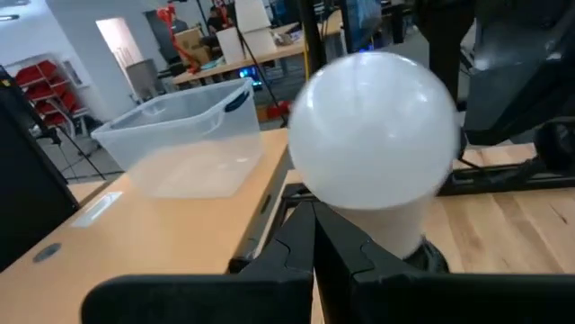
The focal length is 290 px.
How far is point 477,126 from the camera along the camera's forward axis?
116mm

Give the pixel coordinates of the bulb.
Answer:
(373, 134)

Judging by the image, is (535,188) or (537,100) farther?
(535,188)

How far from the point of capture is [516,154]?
0.698 m

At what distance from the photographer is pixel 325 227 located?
8.2cm

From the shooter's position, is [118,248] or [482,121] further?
[118,248]

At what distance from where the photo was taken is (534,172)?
0.592m

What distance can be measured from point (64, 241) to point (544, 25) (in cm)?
116.6

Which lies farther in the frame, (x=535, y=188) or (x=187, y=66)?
(x=187, y=66)

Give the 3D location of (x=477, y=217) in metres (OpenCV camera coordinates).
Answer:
(0.376, 0.104, 0.578)

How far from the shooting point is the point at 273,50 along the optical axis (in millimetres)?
2331

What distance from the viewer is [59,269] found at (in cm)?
77.9

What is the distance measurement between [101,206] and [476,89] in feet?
3.965

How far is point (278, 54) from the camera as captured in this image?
226.7cm

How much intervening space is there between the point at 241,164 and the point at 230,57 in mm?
1765

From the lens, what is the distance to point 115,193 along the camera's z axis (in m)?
1.115

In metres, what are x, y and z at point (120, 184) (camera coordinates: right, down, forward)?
(-0.685, 0.079, 1.170)

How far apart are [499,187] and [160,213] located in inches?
35.33
